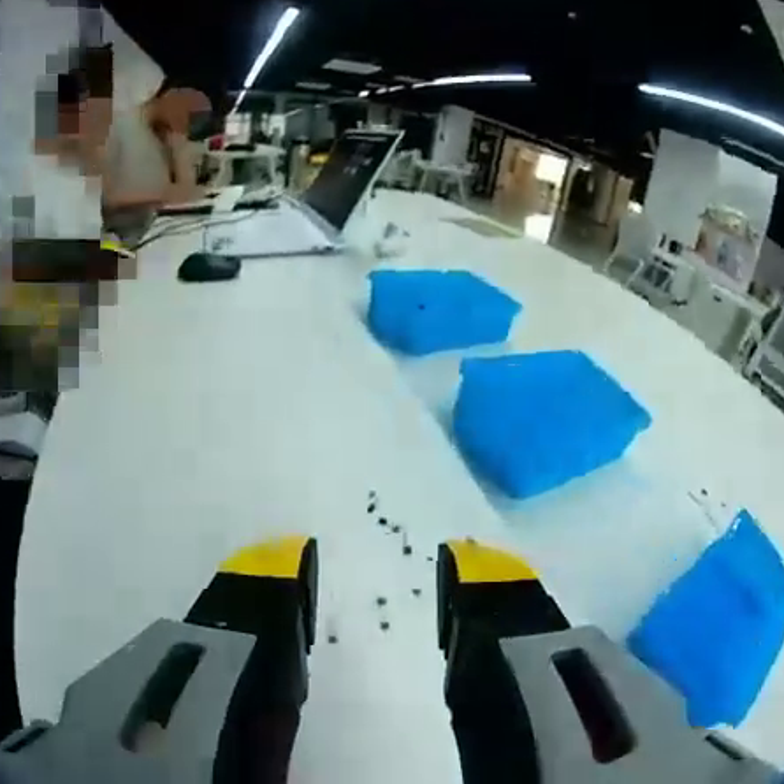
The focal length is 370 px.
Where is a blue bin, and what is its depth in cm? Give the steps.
Pixel: (431, 294)
Endpoints: (370, 312), (517, 312)
Span in pixels = 517 - 370 = 147 px
Physical span ~ 18.0 cm
Distance = focal length * physical span / span in pixels = 370 * 18.0 / 147 = 45.3 cm
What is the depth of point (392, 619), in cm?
17.3
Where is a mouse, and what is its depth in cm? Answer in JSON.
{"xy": [201, 266], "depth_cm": 48.7}
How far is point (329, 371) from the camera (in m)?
0.357
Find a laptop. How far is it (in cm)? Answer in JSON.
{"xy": [326, 224], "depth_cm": 70.7}
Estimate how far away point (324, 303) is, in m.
0.480
